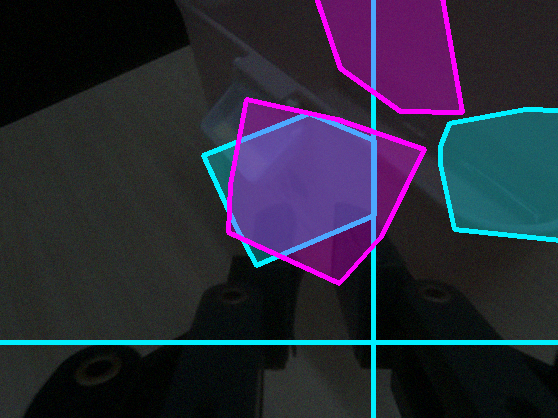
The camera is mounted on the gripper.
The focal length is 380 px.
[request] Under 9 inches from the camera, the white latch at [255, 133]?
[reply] Yes
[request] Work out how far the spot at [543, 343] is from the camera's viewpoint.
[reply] 8.1 inches
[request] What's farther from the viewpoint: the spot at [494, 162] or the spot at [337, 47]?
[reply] The spot at [337, 47]
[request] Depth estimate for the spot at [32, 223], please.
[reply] 10.8 inches
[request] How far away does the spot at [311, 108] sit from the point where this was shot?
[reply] 5.4 inches
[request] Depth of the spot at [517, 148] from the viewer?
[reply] 9.8 inches
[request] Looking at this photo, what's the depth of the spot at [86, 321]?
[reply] 9.0 inches
